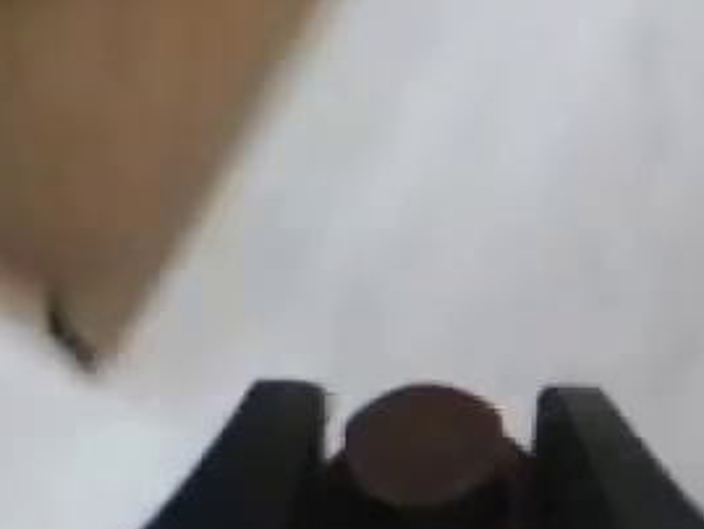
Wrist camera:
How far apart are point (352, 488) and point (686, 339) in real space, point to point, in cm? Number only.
22.9
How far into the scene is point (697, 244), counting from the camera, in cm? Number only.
32.3
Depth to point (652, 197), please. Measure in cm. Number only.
32.8
